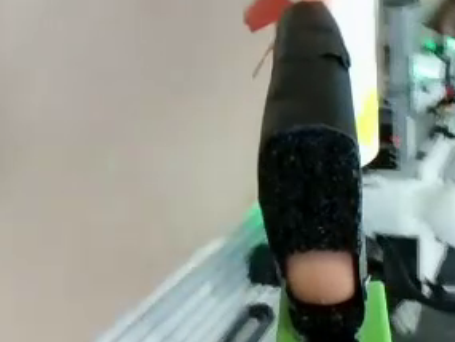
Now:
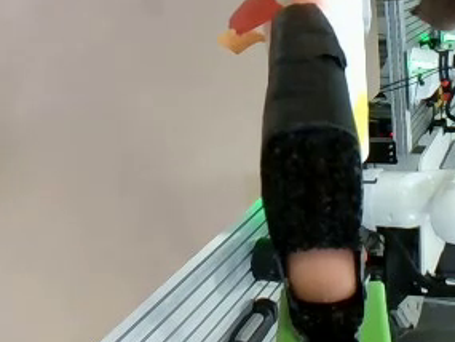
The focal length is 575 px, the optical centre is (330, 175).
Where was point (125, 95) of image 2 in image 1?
[127, 102]
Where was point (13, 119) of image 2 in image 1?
[15, 126]
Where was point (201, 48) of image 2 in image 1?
[205, 56]
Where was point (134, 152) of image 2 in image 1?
[135, 159]
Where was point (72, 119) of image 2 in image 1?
[74, 126]
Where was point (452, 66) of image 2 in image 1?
out of view
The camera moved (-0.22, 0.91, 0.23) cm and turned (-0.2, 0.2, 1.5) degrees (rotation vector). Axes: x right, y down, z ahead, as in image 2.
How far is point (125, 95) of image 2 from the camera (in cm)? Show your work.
Match in image 1: (127, 102)
Lens distortion: too large to triangulate
Depth by eye ≈ 46.7 cm
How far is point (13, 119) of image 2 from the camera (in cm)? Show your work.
Match in image 1: (15, 126)
Lens distortion: too large to triangulate
Depth by eye ≈ 35.2 cm
